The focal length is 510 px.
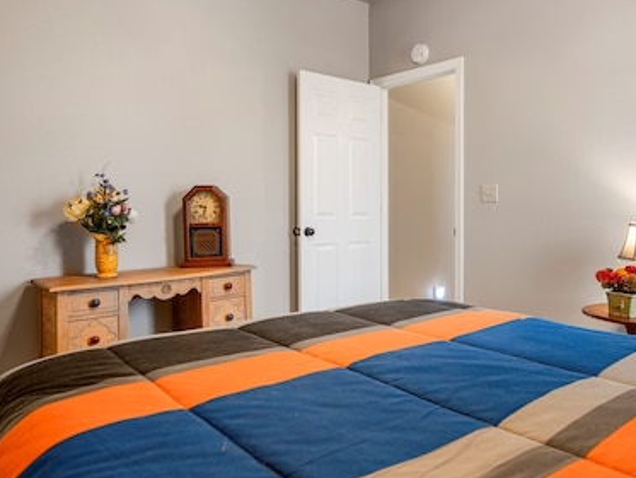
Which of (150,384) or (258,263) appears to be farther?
(258,263)

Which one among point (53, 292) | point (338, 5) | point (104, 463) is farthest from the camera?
point (338, 5)

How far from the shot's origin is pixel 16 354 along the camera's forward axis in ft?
9.21

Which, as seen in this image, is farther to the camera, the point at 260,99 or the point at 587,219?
the point at 260,99

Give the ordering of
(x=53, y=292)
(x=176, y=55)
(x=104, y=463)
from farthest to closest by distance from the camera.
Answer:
(x=176, y=55), (x=53, y=292), (x=104, y=463)

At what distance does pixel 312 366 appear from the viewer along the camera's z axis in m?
1.28

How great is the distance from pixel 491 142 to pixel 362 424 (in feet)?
9.00

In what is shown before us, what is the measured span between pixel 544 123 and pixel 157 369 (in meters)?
2.67

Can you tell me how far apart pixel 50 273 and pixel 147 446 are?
229cm

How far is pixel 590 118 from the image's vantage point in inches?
109

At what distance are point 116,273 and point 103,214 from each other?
36 centimetres

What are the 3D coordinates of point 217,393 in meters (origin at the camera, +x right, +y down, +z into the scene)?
(-0.21, 0.32, 1.11)

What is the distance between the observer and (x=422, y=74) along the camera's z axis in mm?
3684

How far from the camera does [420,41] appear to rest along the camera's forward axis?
145 inches

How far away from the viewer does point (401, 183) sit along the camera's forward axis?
5108 mm

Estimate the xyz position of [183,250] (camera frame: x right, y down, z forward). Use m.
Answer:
(-0.81, 0.06, 3.22)

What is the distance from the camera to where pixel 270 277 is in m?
3.64

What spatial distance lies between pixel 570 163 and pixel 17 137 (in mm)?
3024

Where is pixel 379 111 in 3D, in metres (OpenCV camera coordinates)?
(0.50, -1.02, 4.00)

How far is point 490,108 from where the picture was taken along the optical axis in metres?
3.27

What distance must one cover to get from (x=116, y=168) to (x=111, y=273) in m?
0.63

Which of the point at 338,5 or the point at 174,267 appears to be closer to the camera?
the point at 174,267

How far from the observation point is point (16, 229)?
275 centimetres
